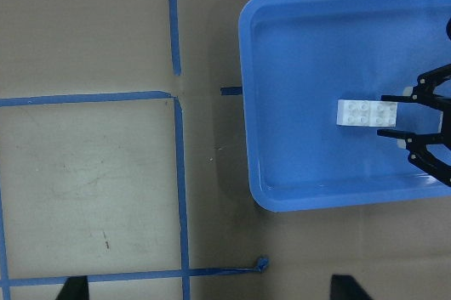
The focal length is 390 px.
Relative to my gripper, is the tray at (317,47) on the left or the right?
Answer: That's right.
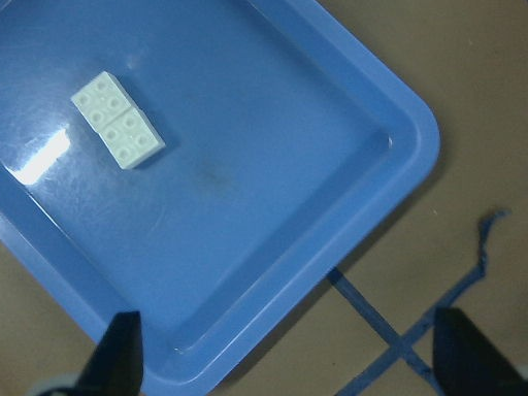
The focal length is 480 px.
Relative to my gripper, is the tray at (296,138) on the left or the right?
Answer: That's right.
